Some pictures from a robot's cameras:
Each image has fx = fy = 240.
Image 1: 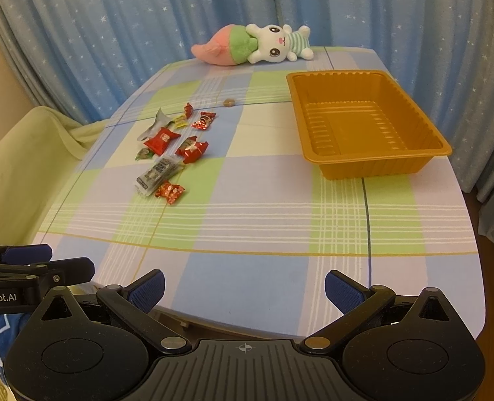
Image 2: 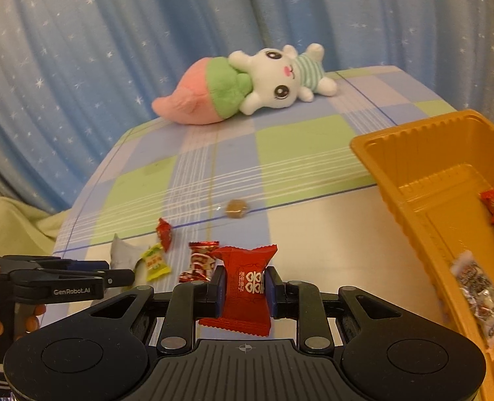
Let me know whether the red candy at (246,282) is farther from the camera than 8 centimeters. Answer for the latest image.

yes

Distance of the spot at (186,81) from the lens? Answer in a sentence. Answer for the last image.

It's roughly 41.1 centimeters from the lens.

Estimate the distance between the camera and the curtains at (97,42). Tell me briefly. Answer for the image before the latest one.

Looks like 81.6 centimeters.

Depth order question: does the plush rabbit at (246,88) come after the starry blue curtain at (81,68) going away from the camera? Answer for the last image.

no

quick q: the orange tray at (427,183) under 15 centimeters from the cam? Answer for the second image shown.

no

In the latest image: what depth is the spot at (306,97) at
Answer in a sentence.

The spot at (306,97) sits about 43.0 centimeters away.

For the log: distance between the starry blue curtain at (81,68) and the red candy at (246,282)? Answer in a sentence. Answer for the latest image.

My estimate is 80.3 centimeters.

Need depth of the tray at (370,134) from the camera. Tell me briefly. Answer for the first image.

Depth: 38.4 centimeters.

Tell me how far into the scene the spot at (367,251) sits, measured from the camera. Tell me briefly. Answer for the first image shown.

About 26.0 centimeters from the camera.

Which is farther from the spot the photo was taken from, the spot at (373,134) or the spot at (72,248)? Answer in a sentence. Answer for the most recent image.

That's the spot at (72,248).

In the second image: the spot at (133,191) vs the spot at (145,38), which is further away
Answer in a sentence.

My answer is the spot at (145,38).

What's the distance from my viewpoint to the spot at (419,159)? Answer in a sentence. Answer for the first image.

It's 27.1 centimeters away.

